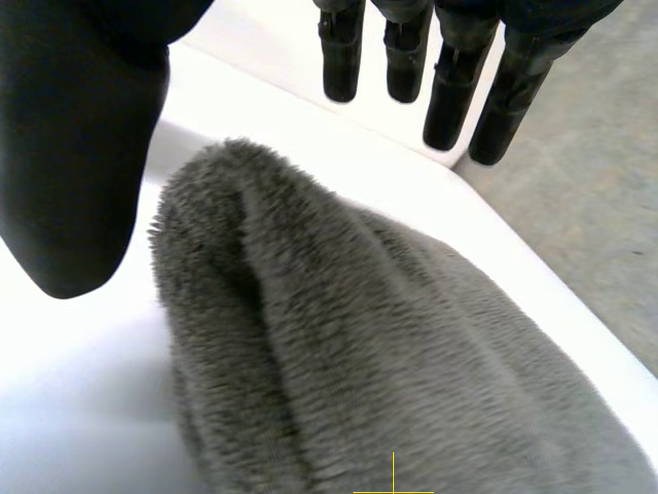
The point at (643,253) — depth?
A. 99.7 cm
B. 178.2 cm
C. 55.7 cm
C

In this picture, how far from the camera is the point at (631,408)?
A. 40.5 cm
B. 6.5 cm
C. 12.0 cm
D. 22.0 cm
A

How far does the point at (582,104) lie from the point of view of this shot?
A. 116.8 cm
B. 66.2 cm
B

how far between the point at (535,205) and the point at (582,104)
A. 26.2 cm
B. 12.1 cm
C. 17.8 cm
C

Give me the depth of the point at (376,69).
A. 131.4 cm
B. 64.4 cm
B

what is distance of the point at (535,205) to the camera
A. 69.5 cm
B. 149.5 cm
A

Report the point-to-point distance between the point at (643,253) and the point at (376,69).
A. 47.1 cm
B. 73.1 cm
A

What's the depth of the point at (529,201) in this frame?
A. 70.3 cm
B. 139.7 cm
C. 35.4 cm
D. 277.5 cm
A

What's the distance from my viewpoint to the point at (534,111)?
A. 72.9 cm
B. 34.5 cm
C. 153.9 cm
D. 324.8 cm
A

